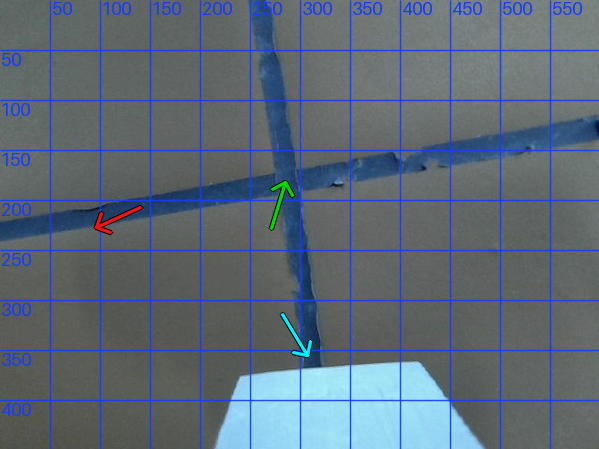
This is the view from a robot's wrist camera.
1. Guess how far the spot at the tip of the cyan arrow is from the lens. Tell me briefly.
Roughly 18.6 centimetres.
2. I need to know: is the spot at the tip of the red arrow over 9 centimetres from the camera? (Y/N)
Y
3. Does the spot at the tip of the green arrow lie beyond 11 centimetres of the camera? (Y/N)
Y
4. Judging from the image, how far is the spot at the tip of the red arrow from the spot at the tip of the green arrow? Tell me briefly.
Around 9.4 centimetres, point to point.
